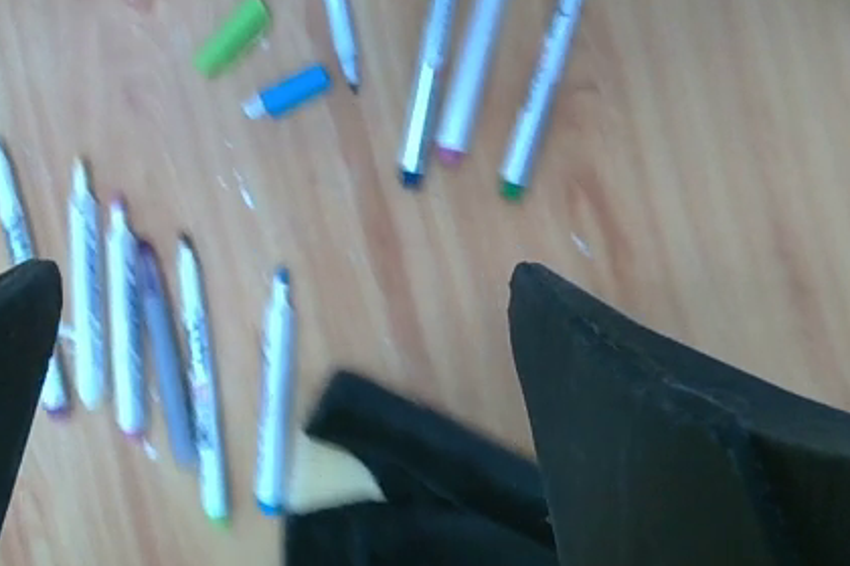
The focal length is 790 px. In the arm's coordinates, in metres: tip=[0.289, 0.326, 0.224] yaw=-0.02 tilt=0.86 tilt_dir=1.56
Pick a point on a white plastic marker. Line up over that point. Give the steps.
White plastic marker: at (527, 138)
Going straight down, the gripper lands at: (306, 219)
Error right in the image ≈ 0.096 m
Error up in the image ≈ 0.037 m
Image right, in the arm's axes = (cos(yaw), sin(yaw)) = (cos(-0.02), sin(-0.02)) = (1.000, -0.020)
Image up, in the arm's axes = (-sin(yaw), cos(yaw)) = (0.020, 1.000)
Move = error right × image right + error up × image up = 0.096 × (1.000, -0.020) + 0.037 × (0.020, 1.000) = (0.097, 0.035) m
New position = tip + move = (0.289, 0.326) + (0.097, 0.035) = (0.386, 0.361) m
Length of the move = √(0.097² + 0.035²) = 0.103 m
Lined up already (within 0.02 m)? 0.103 ≥ 0.02, so no
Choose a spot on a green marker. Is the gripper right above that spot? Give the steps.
Green marker: at (243, 27)
Going straight down, the gripper lands at: (306, 219)
Error right in the image ≈ -0.028 m
Error up in the image ≈ 0.085 m
Image right, in the arm's axes = (cos(yaw), sin(yaw)) = (cos(-0.02), sin(-0.02)) = (1.000, -0.020)
Image up, in the arm's axes = (-sin(yaw), cos(yaw)) = (0.020, 1.000)
Move = error right × image right + error up × image up = -0.028 × (1.000, -0.020) + 0.085 × (0.020, 1.000) = (-0.026, 0.086) m
New position = tip + move = (0.289, 0.326) + (-0.026, 0.086) = (0.263, 0.412) m
Length of the move = √((-0.026)² + 0.086²) = 0.090 m
Lined up (within 0.02 m)? 0.090 ≥ 0.02, so no
